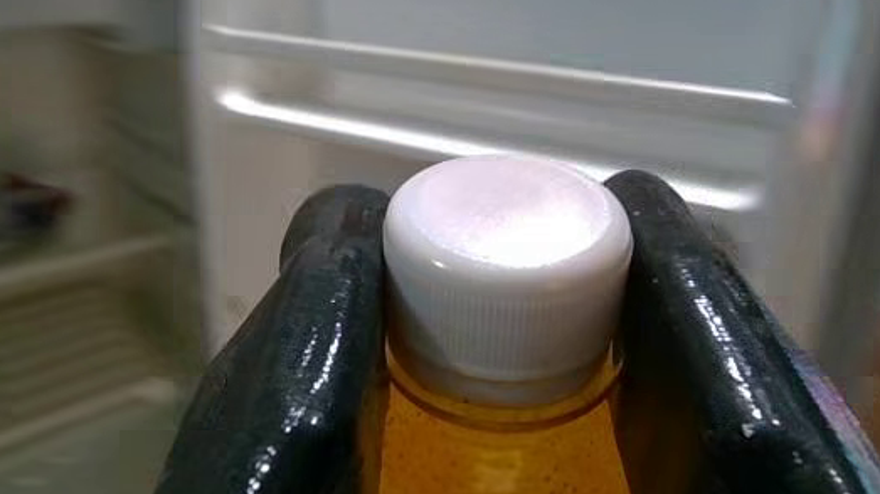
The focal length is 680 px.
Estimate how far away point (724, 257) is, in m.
0.074
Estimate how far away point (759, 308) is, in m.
0.066
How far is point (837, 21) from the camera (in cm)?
24.3
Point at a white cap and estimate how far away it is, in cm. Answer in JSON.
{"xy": [507, 251], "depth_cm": 7.1}
